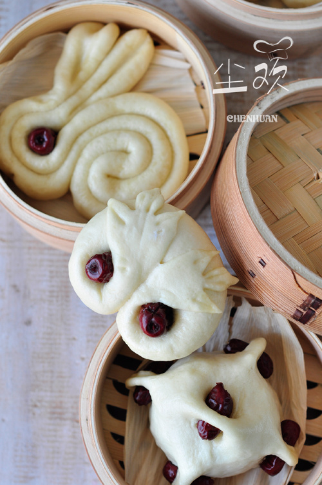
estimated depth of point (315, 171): 40.1 cm.
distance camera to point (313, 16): 43.4 cm.
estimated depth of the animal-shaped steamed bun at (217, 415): 39.5 cm.
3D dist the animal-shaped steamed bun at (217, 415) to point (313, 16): 26.6 cm.
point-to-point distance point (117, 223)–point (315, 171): 12.6 cm.
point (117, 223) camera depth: 38.0 cm.
